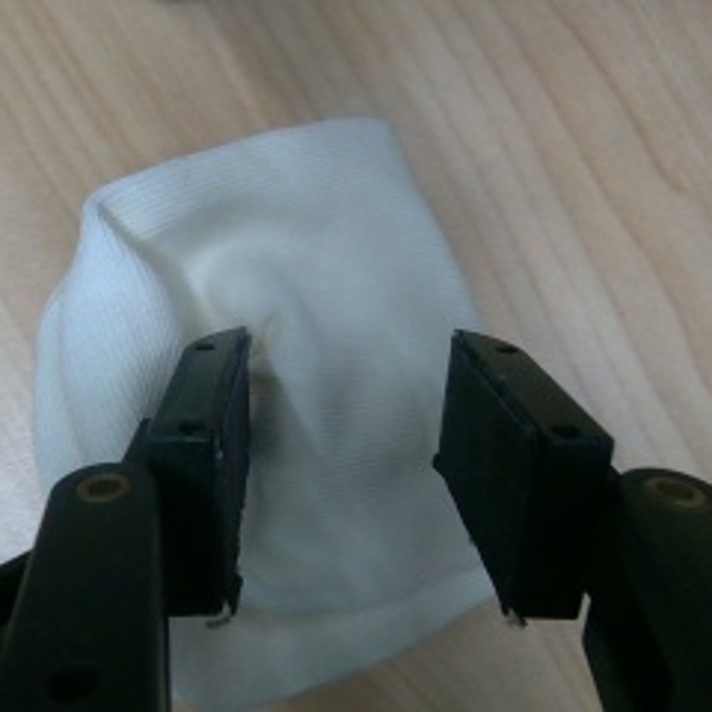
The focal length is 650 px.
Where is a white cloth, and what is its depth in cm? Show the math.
Location: (268, 235)
Edges: (171, 161), (361, 666)
Size in the image = sqrt((361 - 171)**2 + (666 - 161)**2) = 540 px
Real size ~ 9.2 cm
Depth = focal length * real size / size in the image = 650 * 9.2 / 540 = 11.1 cm
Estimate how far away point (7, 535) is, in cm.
12.2
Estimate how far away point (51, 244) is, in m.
0.125
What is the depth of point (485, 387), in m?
0.086
